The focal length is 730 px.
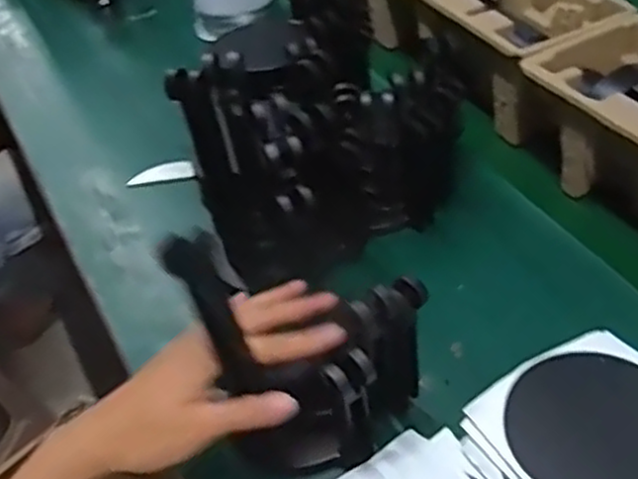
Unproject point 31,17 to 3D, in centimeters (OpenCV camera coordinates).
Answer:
(-35.5, -27.9, 100.1)

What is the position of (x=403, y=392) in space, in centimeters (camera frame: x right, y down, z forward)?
(5.6, 10.0, 47.5)

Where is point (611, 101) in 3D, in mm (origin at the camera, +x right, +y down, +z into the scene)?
(227, -108, 545)

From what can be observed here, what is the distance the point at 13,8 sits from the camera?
1013 millimetres

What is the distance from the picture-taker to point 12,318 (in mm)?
1550

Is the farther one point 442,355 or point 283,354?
point 442,355

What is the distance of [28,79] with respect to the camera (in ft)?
2.93

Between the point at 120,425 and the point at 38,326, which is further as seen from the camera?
the point at 38,326

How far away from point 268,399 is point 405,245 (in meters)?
0.22

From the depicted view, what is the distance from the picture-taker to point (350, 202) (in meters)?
0.59

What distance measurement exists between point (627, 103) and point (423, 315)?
0.23 meters

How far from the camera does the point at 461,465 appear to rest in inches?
15.53

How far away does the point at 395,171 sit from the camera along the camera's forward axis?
1.974 feet

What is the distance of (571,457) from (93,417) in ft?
0.87

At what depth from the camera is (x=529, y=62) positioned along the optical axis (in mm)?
597

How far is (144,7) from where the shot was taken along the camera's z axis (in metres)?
0.97

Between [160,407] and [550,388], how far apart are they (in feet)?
0.72

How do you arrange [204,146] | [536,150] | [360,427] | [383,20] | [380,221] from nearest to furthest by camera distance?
[360,427] → [204,146] → [380,221] → [536,150] → [383,20]

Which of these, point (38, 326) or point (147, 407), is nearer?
point (147, 407)

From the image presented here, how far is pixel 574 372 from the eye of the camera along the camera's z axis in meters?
0.41

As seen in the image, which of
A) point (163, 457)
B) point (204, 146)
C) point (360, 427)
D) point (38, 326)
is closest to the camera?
point (163, 457)

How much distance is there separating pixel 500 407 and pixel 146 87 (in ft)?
1.94

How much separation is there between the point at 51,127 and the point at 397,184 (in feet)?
1.44
